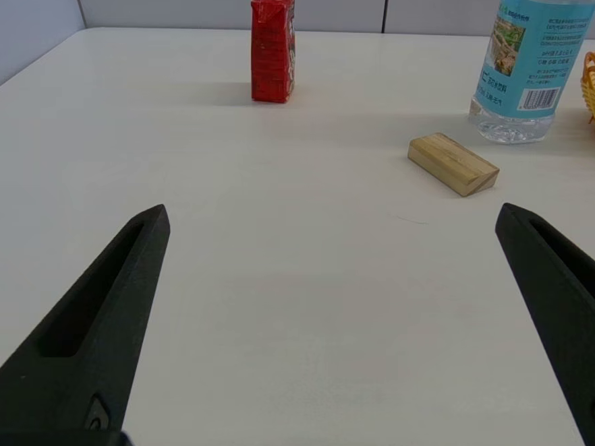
(1) Reading the image from its top edge downward, does the wooden block at pixel (442, 156) come before the bottle at pixel (544, 18)?
Solution: no
(2) Camera's view: is rightward or leftward the way to push the bottle at pixel (544, 18) so it ends up touching the wooden block at pixel (442, 156)?
Solution: leftward
(3) Which vertical edge of the picture, left or right, is nearest to the wooden block at pixel (442, 156)?
Solution: right
(4) If you crop this photo a little at a time from the top edge, which of the bottle at pixel (544, 18) or the wooden block at pixel (442, 156) gets cut off first?
Solution: the bottle
